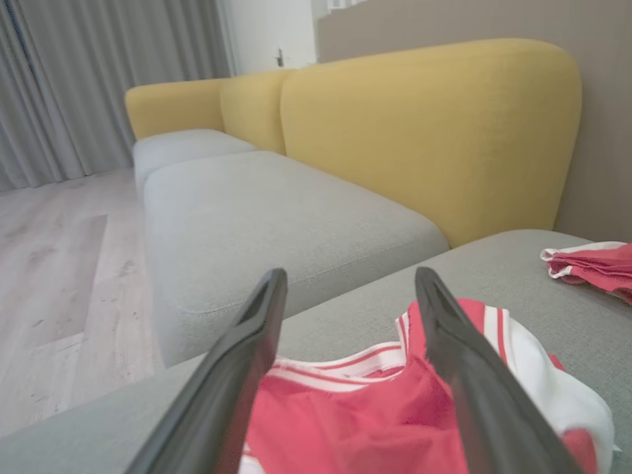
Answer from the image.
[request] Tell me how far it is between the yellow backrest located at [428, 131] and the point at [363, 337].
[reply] 53.4 cm
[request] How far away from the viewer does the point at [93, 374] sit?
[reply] 85.6 cm
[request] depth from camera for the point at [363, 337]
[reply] 33.1 cm
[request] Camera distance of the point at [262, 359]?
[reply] 8.1 cm
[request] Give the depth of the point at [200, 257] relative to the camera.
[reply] 59.6 cm
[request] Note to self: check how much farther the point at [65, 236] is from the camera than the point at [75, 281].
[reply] 46.3 cm
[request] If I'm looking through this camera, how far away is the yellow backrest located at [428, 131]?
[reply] 69.9 cm
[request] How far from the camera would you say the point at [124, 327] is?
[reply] 101.9 cm
